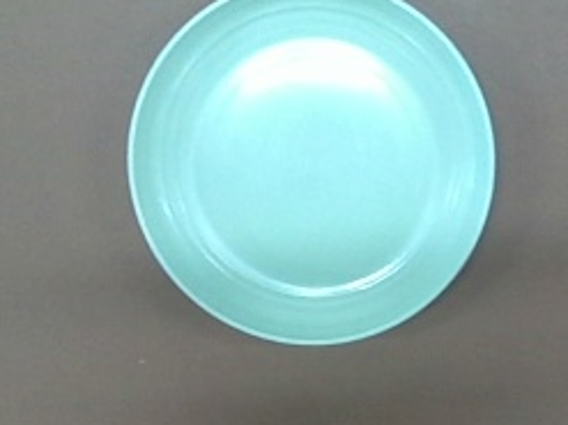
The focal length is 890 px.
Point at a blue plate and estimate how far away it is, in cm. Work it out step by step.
Location: (311, 134)
Endpoints: (129, 160), (493, 160)
Size in the image = 493 − 129 = 364 px
Real size ≈ 19.6 cm
Depth = focal length × real size / size in the image = 890 × 19.6 / 364 = 47.9 cm
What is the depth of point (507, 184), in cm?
50.2
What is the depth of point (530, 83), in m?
0.490
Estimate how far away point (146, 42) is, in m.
0.492
